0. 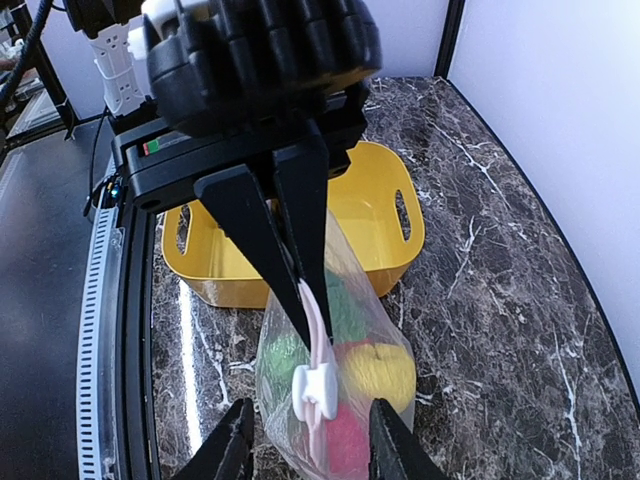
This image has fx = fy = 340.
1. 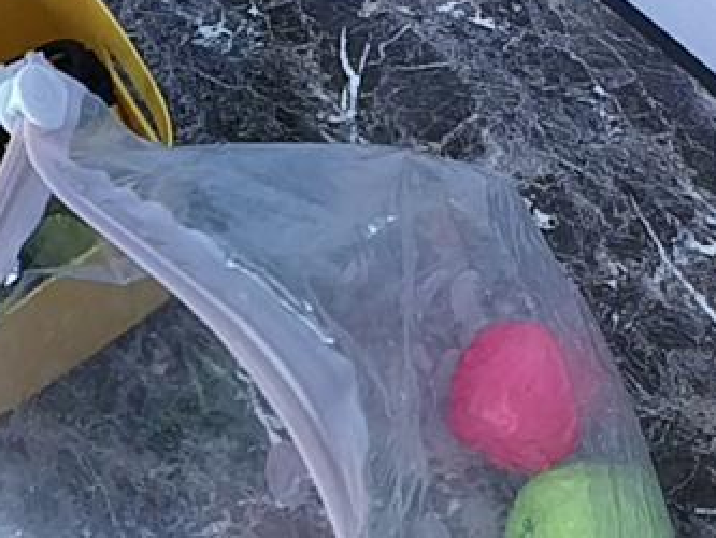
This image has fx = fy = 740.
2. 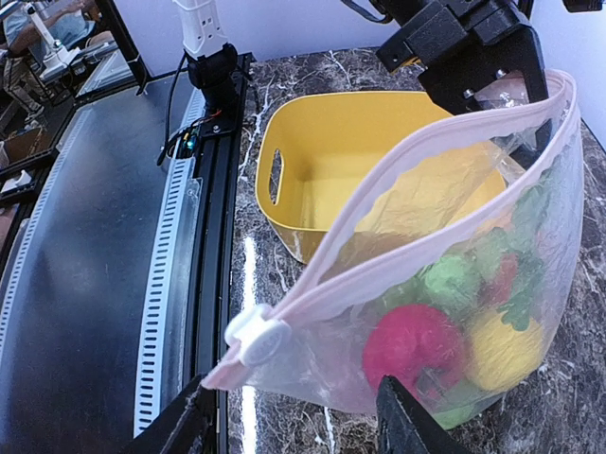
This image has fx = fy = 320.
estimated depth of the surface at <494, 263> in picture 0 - 0.491 m
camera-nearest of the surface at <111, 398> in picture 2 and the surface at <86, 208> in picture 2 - the surface at <111, 398> in picture 2
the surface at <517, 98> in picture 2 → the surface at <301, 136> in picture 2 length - 0.334 m
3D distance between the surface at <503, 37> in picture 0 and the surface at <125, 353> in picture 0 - 0.922 m
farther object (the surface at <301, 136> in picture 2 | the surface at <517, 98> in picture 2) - the surface at <301, 136> in picture 2
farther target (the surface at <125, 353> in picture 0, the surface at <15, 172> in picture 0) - the surface at <15, 172> in picture 0
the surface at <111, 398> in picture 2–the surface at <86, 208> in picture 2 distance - 0.358 m
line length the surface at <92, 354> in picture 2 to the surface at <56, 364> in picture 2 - 0.081 m
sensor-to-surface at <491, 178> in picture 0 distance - 0.594 m
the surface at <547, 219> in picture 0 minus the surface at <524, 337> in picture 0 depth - 0.118 m
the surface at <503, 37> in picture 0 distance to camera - 0.574 m
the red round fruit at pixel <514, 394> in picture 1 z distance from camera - 0.319 m
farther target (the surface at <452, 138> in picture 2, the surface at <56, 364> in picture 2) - the surface at <56, 364> in picture 2
